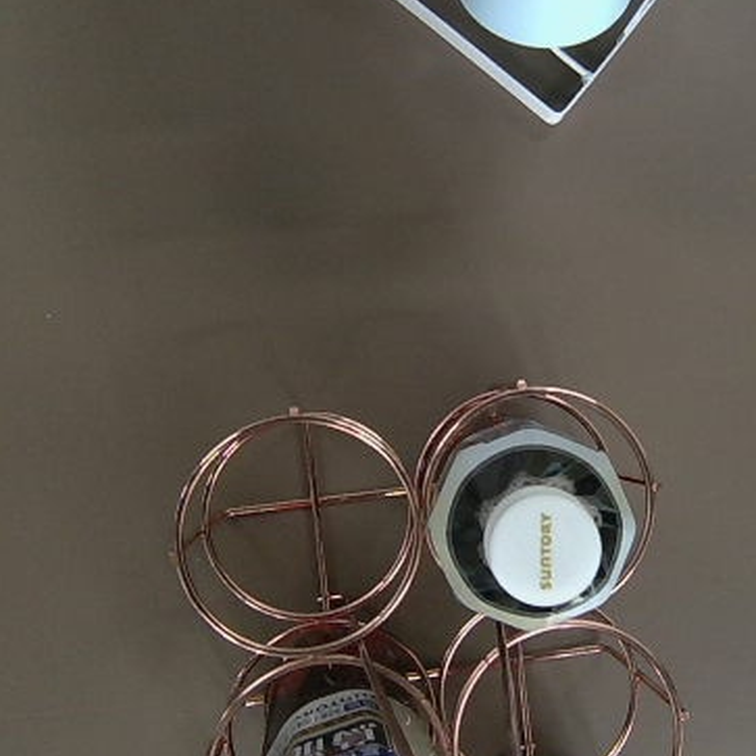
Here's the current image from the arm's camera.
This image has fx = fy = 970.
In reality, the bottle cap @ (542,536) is 3.0 cm wide.
